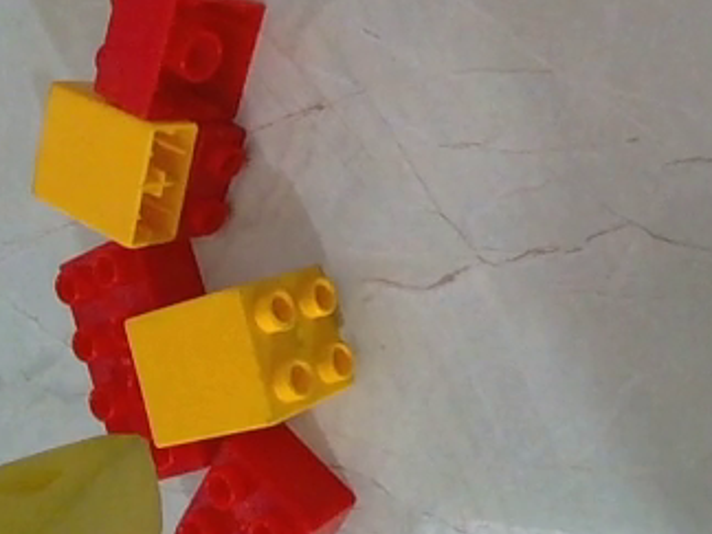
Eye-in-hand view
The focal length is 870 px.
> Which of the red sloped lego at 269,506 or the yellow lego at 234,359 has the larger y coordinate if y increases upward in the image?
Options: the red sloped lego | the yellow lego
the yellow lego
> Would pulling the yellow brick at 113,170 toward the yellow lego at 234,359 mean dragging it to the right in the image?
Options: no | yes
yes
> If the yellow lego at 234,359 stays put and the yellow brick at 113,170 is nudged so they touch, which way is the yellow brick at 113,170 nudged, right or left, as the camera sees it?
Options: left | right
right
